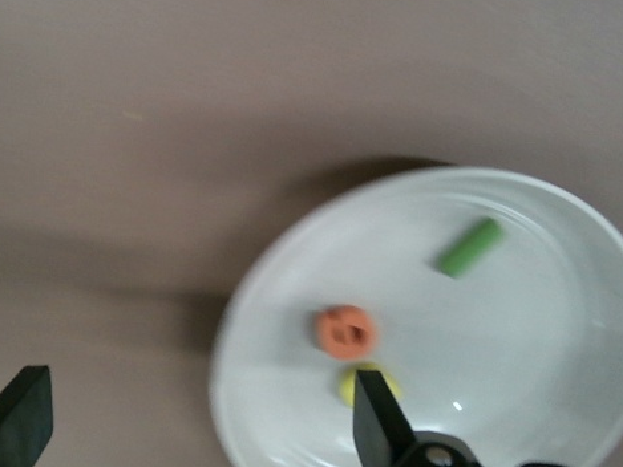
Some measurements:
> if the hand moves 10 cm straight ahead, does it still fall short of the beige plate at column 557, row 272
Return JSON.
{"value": false}
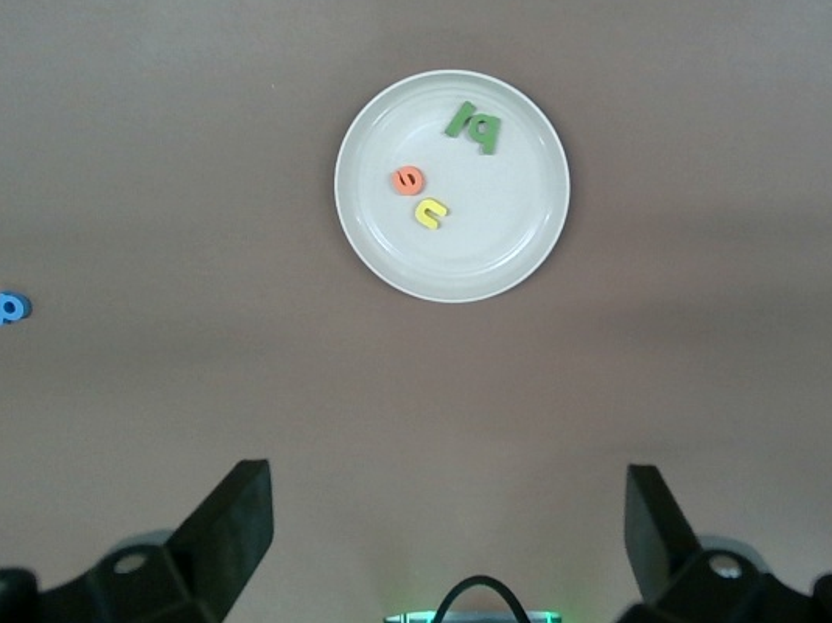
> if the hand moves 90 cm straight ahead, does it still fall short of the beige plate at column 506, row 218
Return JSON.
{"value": false}
